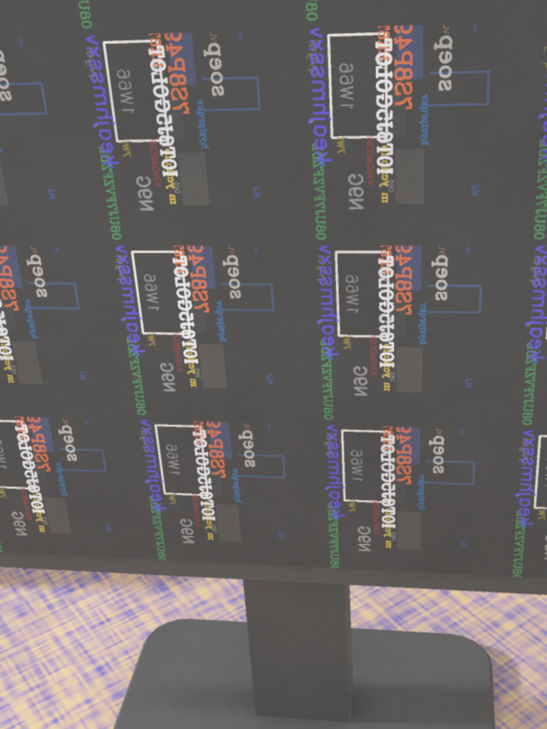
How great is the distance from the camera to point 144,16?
1.362ft

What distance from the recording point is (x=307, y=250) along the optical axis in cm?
45.3

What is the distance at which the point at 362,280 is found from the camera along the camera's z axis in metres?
0.456

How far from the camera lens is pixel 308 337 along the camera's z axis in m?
0.474

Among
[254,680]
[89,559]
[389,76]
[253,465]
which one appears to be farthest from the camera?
[254,680]

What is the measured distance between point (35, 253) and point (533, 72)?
0.229 m

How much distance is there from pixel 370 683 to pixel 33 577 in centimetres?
26.3

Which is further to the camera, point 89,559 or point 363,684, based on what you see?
point 363,684

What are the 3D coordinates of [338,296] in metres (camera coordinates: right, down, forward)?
(0.029, -0.030, 0.462)

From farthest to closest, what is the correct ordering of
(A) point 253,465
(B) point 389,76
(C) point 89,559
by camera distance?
(C) point 89,559 → (A) point 253,465 → (B) point 389,76

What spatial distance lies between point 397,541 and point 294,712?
5.87 inches

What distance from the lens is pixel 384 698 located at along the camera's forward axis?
617 millimetres

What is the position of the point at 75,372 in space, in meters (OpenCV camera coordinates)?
(-0.095, 0.004, 0.502)

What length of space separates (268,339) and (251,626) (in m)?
0.186

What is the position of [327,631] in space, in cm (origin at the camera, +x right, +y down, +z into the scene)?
(2.9, 14.6, 57.1)

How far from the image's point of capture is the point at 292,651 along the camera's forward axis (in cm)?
58.3

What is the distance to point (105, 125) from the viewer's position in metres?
0.439

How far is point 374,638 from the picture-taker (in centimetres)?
66.1

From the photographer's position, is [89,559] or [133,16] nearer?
[133,16]

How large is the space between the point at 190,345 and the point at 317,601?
0.552 ft

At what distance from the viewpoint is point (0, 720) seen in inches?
24.94

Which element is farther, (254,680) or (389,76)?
(254,680)

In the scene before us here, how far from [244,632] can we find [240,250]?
310 millimetres
